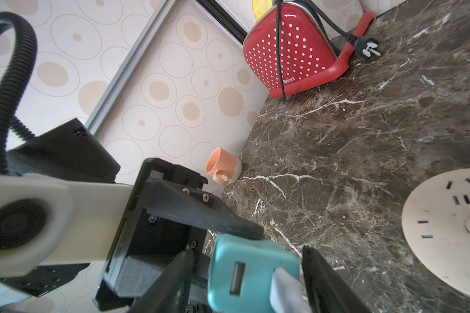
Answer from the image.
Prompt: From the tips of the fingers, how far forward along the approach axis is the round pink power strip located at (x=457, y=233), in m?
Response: 0.049

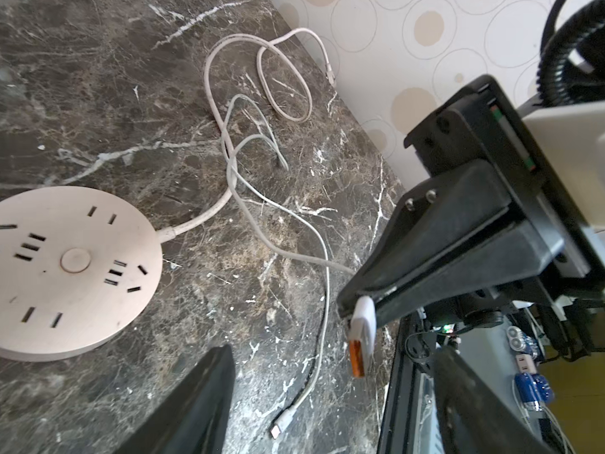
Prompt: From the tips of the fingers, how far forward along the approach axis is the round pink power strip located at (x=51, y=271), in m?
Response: 0.072

